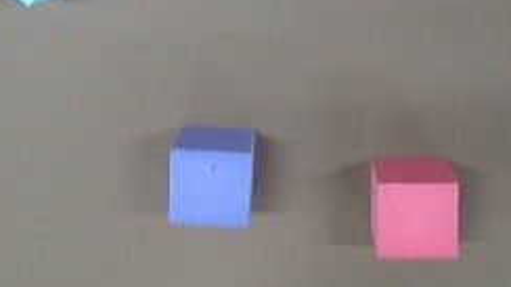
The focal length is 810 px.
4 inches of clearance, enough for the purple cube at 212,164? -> yes
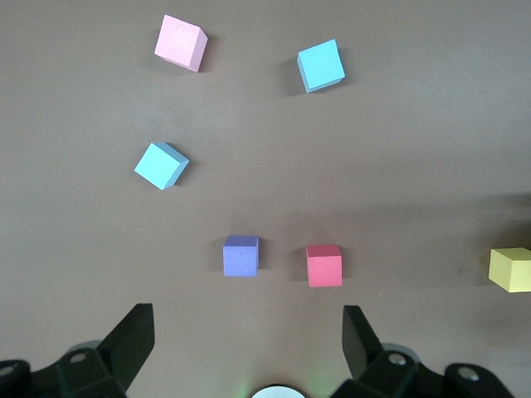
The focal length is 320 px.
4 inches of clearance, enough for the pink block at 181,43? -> yes
